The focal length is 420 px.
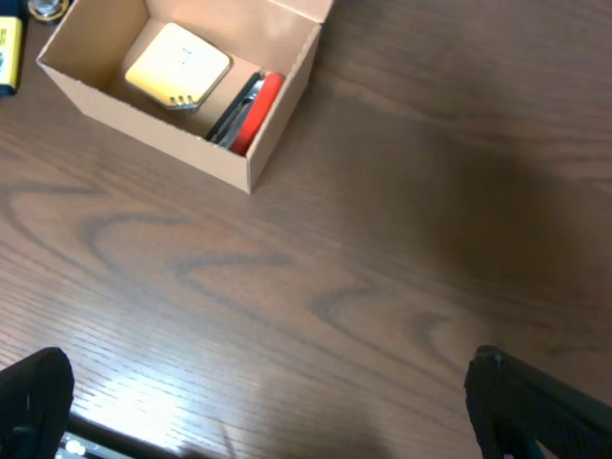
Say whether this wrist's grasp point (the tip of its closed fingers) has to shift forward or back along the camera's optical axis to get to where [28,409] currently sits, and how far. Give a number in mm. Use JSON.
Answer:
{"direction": "back", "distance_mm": 19}

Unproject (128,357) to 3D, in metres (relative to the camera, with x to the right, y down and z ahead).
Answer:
(-0.163, 0.118, 0.365)

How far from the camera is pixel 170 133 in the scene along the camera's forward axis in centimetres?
33.5

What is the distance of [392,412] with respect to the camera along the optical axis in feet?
1.276

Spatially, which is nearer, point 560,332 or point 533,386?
point 533,386

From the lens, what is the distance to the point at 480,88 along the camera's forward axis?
18.12 inches

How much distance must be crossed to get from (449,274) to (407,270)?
4.2 cm

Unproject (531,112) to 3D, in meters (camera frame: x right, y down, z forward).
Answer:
(0.237, -0.124, 0.462)

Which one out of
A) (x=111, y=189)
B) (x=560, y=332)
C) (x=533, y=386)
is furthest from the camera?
(x=560, y=332)

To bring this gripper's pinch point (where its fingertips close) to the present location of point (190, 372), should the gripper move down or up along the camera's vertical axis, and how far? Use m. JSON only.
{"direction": "down", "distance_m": 0.097}

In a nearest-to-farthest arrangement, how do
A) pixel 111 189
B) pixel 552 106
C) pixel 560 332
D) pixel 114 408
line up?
pixel 114 408 < pixel 111 189 < pixel 560 332 < pixel 552 106

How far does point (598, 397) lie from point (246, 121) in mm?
422

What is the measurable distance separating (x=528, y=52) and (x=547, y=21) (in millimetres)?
48

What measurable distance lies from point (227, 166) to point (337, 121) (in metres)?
0.140

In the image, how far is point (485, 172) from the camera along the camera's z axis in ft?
1.454

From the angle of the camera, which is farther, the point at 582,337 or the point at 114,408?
the point at 582,337

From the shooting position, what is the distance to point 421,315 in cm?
40.8

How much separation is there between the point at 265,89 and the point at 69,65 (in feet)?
0.586

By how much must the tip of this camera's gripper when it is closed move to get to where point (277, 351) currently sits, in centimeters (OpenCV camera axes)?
(-1.7, 7.9, 29.0)

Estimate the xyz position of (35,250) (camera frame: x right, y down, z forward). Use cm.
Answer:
(-25.9, 2.0, 37.0)

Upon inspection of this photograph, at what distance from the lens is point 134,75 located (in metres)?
0.397

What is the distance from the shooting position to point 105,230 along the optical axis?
1.254ft

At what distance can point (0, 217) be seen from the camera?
37.1 cm

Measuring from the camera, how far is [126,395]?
359mm

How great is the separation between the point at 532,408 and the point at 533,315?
0.394 meters

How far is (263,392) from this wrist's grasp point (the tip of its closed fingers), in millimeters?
306

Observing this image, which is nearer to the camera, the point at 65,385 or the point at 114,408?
the point at 65,385
